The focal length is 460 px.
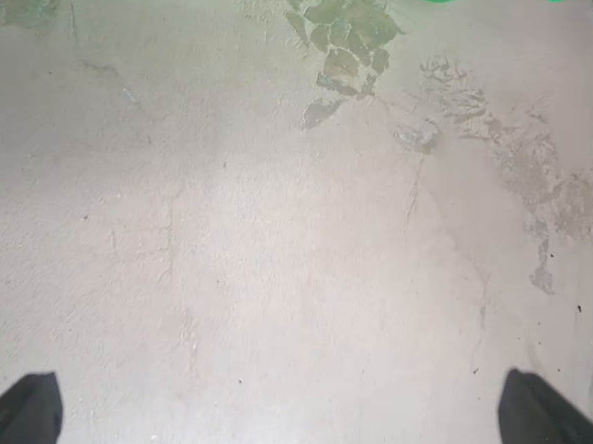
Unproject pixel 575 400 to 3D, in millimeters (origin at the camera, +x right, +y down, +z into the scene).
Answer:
(222, 129, 407)

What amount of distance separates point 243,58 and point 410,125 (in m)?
0.13

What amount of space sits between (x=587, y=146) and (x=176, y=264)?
1.377 ft

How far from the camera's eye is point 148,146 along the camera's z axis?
0.23 m

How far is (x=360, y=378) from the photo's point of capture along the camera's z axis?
293 mm

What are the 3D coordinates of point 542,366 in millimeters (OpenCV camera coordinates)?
(189, 100, 388)

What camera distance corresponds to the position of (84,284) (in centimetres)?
21.2

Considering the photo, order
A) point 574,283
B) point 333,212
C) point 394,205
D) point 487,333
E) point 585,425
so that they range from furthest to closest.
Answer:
point 574,283, point 487,333, point 394,205, point 333,212, point 585,425

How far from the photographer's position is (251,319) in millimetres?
256

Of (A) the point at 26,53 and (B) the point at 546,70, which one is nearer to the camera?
(A) the point at 26,53

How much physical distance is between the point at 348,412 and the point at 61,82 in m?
0.23

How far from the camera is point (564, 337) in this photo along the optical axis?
1.336 feet

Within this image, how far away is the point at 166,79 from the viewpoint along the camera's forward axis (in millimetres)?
233

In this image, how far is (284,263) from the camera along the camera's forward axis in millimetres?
268

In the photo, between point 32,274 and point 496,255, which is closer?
point 32,274

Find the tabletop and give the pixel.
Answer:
(216, 198)

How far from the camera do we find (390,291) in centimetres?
30.9

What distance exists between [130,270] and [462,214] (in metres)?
0.24
